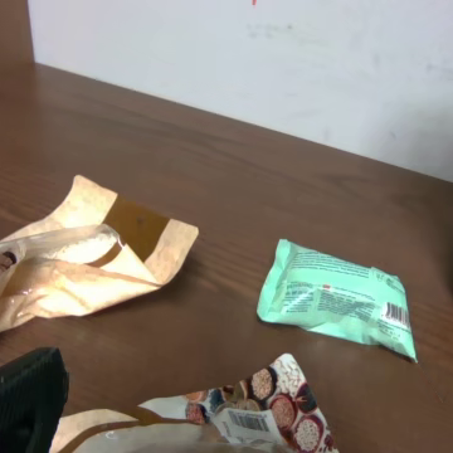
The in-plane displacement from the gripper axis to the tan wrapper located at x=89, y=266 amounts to 11 cm to the left and 7 cm down.
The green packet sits 22 cm from the gripper's fingertips.
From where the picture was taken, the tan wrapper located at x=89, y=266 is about 27 cm away.
